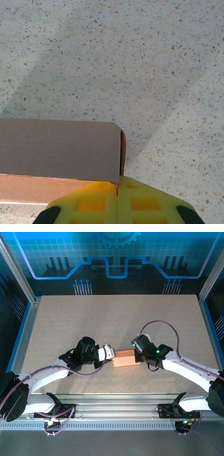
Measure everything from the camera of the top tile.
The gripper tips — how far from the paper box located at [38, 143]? 45 mm away.
